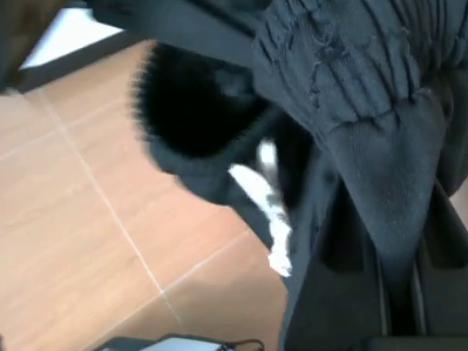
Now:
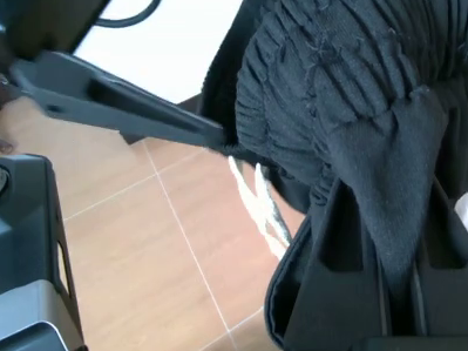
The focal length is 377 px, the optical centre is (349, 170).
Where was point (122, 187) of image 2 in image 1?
[19, 144]
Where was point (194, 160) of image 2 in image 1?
[107, 112]
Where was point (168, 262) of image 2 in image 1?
[86, 225]
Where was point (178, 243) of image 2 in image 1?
[96, 205]
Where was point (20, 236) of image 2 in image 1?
out of view
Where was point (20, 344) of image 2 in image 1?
out of view
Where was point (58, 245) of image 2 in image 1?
out of view
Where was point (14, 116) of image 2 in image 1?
out of view
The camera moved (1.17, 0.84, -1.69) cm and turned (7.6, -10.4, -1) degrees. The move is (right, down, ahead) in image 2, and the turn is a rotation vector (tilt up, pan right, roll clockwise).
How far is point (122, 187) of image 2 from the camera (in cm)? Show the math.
In image 1: (19, 144)
Lens distortion: too large to triangulate
Estimated depth ≈ 163.4 cm
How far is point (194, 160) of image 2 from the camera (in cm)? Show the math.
In image 1: (107, 112)
Lens distortion: small
Without the rotation = (107, 112) rotated by (-7.6, 10.4, 1) degrees = (197, 162)
Parallax in x = 197 − 194 = 3 px, too small to triangulate
Estimated depth ≈ 171.9 cm
